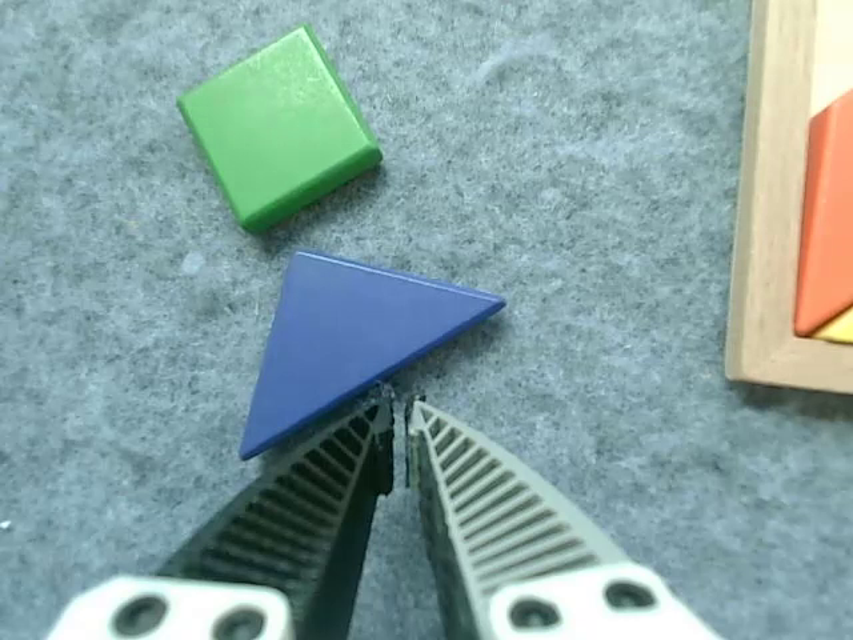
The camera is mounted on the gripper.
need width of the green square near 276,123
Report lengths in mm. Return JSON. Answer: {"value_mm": 35}
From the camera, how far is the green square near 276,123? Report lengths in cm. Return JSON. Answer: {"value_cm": 13.4}
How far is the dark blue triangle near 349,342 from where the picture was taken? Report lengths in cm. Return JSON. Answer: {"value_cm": 12.7}
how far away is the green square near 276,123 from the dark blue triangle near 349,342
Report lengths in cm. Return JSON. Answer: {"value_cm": 5.2}
